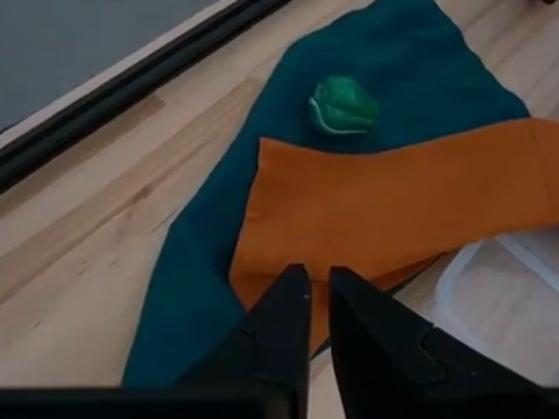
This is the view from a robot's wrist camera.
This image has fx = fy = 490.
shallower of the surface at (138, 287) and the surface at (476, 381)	The surface at (476, 381)
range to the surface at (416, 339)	7cm
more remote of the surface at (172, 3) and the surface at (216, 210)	The surface at (172, 3)
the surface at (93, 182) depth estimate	37cm
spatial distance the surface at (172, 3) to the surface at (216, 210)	133cm
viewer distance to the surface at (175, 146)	39cm
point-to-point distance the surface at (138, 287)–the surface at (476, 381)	32cm
